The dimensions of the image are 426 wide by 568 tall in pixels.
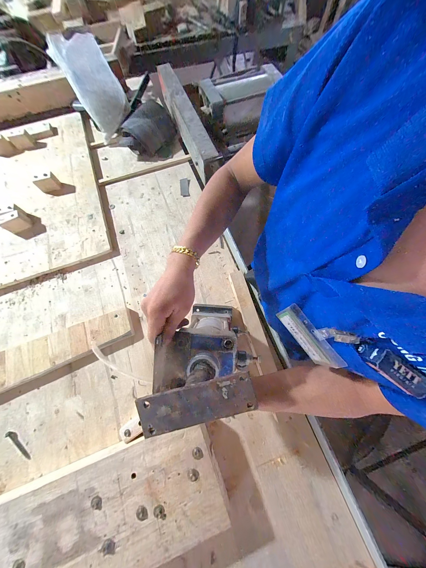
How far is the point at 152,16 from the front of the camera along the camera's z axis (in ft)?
3.353

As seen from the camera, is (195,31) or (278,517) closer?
(278,517)

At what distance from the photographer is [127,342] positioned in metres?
0.475

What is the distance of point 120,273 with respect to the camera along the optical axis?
54.3 centimetres

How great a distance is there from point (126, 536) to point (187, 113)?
39.36 inches

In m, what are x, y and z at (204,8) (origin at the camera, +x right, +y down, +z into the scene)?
(-0.046, -1.510, 1.018)

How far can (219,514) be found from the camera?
0.325 metres

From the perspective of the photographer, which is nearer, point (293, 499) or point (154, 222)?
point (293, 499)

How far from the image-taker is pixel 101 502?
332mm

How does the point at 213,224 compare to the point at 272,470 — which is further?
the point at 272,470

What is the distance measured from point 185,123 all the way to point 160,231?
33.6 cm

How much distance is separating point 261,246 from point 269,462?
44.9 centimetres

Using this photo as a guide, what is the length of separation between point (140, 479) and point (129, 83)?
1418 mm

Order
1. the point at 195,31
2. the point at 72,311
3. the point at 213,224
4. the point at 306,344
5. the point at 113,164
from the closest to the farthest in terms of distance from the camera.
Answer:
the point at 306,344 < the point at 213,224 < the point at 72,311 < the point at 113,164 < the point at 195,31

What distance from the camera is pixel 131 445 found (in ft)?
1.193

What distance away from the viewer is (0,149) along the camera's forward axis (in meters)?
0.685

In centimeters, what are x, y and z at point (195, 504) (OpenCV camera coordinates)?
(-3.1, 38.9, 32.8)

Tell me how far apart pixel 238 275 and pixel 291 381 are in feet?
0.885

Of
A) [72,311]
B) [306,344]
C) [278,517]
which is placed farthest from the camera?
[72,311]

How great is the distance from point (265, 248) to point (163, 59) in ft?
5.478

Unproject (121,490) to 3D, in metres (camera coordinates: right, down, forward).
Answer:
(-0.167, 0.375, 0.337)

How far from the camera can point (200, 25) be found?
1027 millimetres

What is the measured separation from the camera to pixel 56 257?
54.5 cm
